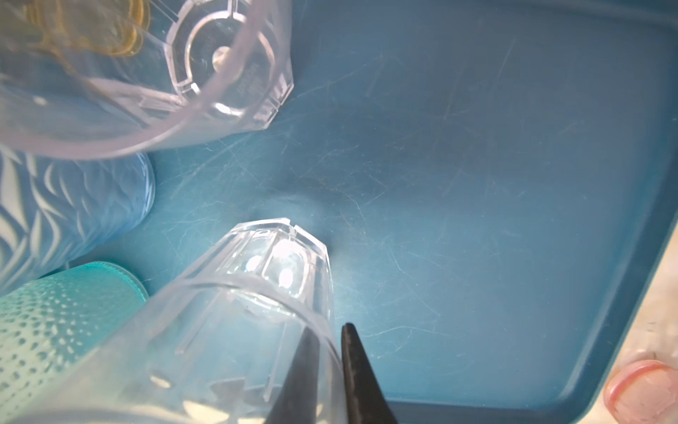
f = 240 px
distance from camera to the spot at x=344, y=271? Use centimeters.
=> 15.4
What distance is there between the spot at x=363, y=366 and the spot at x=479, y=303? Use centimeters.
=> 13.1
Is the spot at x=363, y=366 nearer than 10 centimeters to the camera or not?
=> Yes
